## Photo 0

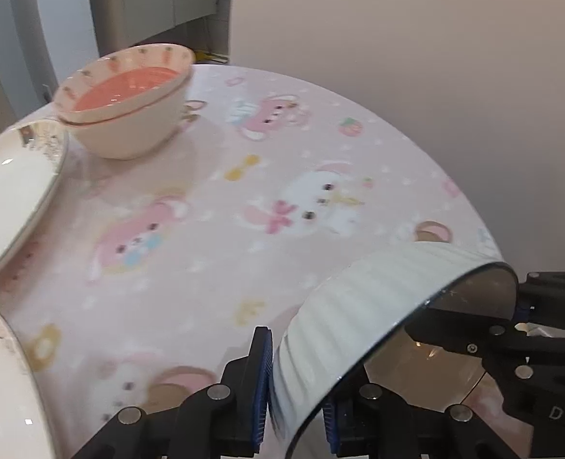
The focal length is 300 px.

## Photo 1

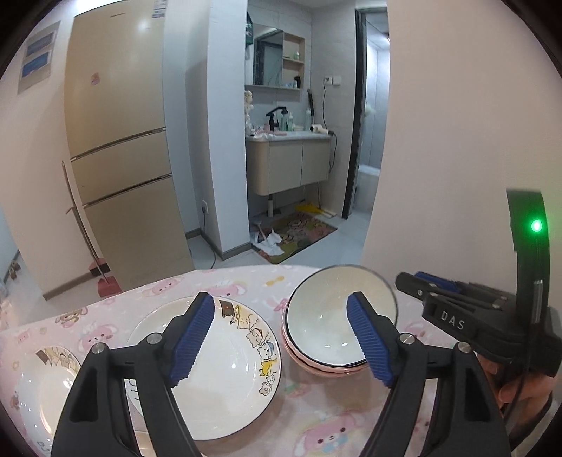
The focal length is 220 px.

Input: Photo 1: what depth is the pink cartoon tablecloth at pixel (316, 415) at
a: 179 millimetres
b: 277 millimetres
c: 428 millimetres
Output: a
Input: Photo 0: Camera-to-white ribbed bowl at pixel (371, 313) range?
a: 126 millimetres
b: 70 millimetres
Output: b
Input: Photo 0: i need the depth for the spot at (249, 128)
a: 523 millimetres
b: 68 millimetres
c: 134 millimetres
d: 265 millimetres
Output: d
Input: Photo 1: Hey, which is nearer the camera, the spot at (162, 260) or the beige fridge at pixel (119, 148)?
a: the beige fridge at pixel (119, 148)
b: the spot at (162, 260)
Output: a
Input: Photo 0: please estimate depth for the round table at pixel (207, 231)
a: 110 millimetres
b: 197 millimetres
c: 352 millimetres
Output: b
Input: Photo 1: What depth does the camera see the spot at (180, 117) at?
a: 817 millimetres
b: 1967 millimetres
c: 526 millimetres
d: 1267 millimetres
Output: d
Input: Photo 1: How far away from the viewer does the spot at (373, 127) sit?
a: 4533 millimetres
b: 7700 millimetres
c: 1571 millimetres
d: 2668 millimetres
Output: d
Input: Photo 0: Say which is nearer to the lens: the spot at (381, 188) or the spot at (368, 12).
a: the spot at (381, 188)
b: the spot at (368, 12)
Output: a
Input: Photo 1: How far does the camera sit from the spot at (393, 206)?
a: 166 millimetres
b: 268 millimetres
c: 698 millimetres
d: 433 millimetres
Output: d
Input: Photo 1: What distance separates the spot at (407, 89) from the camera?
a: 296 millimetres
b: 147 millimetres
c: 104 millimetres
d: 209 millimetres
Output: a
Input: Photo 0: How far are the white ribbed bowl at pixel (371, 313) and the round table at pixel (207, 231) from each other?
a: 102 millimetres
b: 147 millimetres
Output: b
